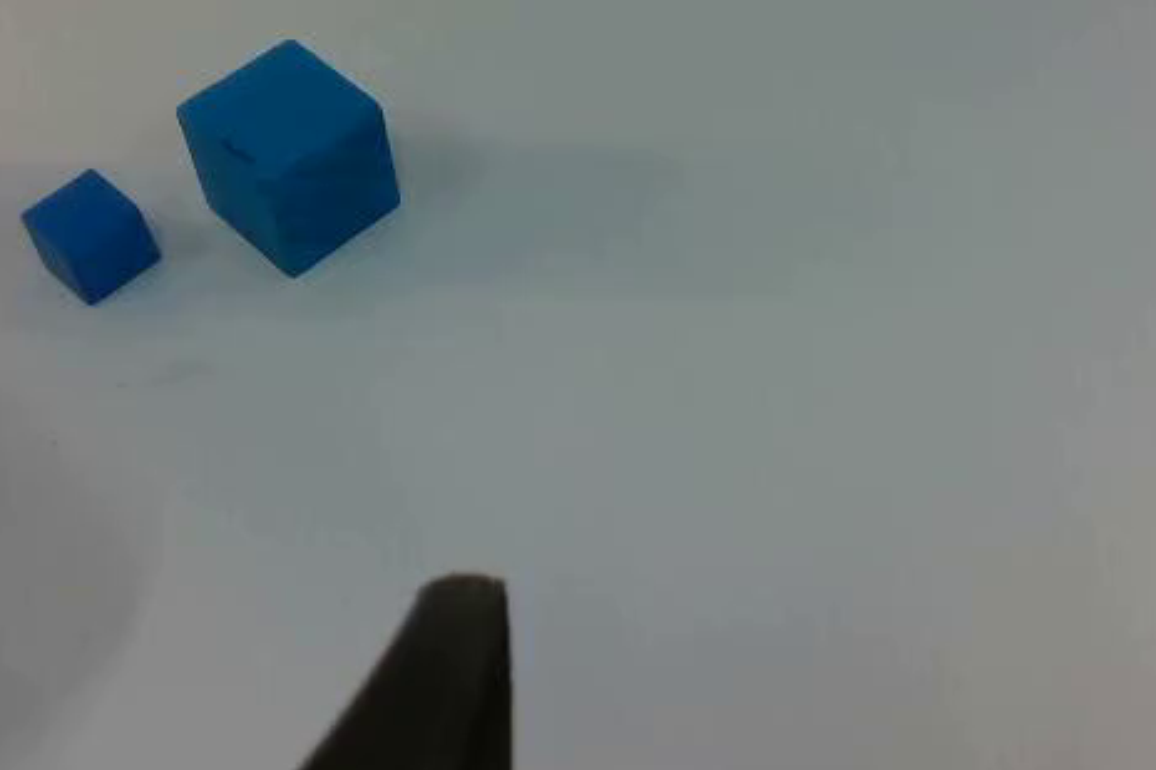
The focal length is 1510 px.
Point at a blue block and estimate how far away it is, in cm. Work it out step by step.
Pixel: (289, 147)
Edge pixels: (236, 72), (352, 236)
Span in the image = sqrt((352 - 236)**2 + (236 - 72)**2) = 201 px
Physical span ~ 6.7 cm
Distance = focal length * physical span / span in the image = 1510 * 6.7 / 201 = 50.3 cm
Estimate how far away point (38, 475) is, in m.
0.465
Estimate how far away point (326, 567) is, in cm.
43.9
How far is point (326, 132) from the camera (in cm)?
48.9
